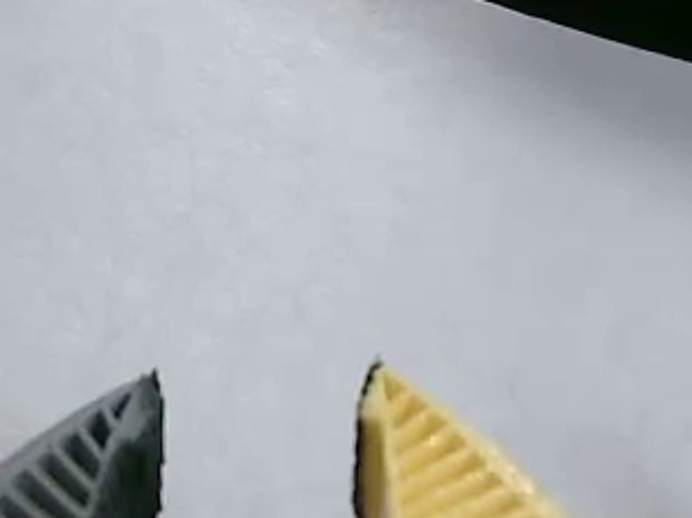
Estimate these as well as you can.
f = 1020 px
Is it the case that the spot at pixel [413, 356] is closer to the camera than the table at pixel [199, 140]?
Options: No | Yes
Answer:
Yes
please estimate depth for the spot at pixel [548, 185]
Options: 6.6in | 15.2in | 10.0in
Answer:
15.2in
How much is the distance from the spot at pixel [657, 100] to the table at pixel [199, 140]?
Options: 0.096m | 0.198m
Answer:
0.198m
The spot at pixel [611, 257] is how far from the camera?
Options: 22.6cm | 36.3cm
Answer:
36.3cm
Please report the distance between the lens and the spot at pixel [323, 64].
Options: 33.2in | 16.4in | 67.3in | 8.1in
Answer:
16.4in
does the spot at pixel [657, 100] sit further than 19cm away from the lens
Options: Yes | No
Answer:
Yes
